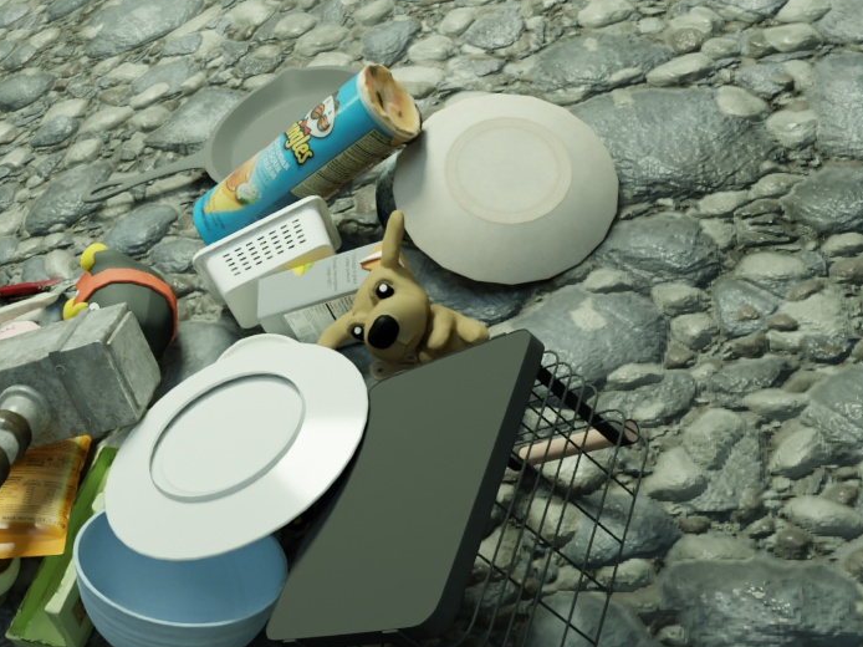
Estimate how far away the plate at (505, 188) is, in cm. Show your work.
Edges: (392, 188), (619, 188)
Physical size across the line of sight ≈ 19.1 cm
Size in pixels = 619 - 392 = 227 px
Focal length ≈ 1140 px
Depth = focal length × physical size / size in pixels = 1140 × 19.1 / 227 = 95.9 cm
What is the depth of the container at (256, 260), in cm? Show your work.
Edges: (210, 292), (336, 229)
Physical size across the line of sight ≈ 12.6 cm
Size in pixels = √((336 - 210)² + (292 - 229)²) = 141 px
Depth = focal length × physical size / size in pixels = 1140 × 12.6 / 141 = 101.9 cm
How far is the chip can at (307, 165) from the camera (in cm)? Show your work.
Edges: (205, 243), (405, 89)
Physical size across the line of sight ≈ 22.8 cm
Size in pixels = √((405 - 205)² + (243 - 89)²) = 252 px
Depth = focal length × physical size / size in pixels = 1140 × 22.8 / 252 = 103.1 cm
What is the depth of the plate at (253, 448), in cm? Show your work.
Edges: (117, 537), (356, 366)
Physical size across the line of sight ≈ 20.9 cm
Size in pixels = √((356 - 117)² + (537 - 366)²) = 294 px
Depth = focal length × physical size / size in pixels = 1140 × 20.9 / 294 = 81.0 cm
